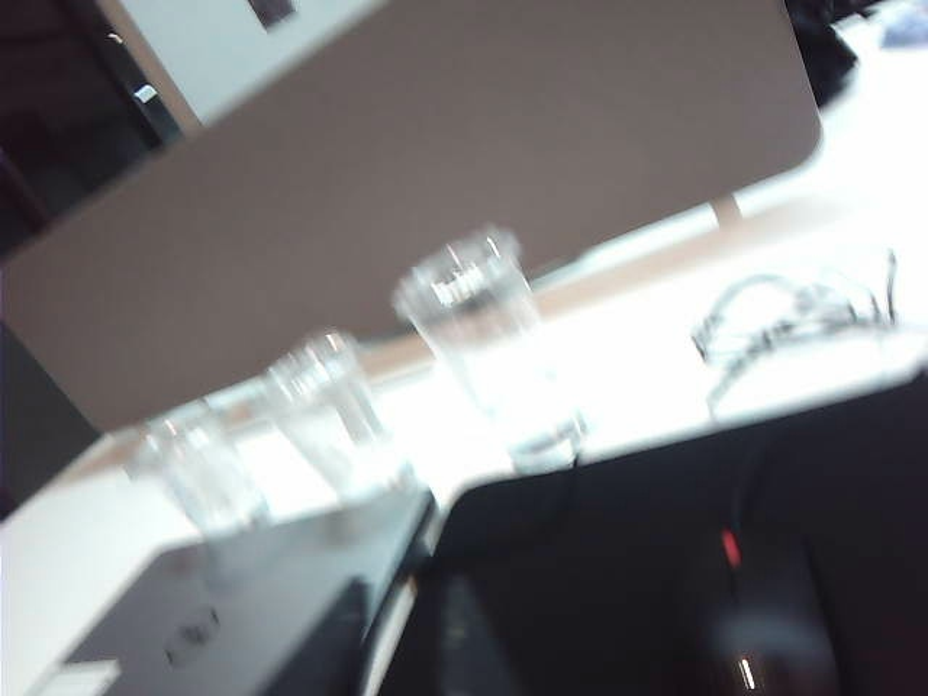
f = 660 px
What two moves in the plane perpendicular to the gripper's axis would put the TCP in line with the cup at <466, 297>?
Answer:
0.1 in left, 4.2 in down
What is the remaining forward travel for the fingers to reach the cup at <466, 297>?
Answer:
Approx. 12.0 in
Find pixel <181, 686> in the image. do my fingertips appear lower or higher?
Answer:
Higher
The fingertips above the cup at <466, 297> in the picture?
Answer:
No
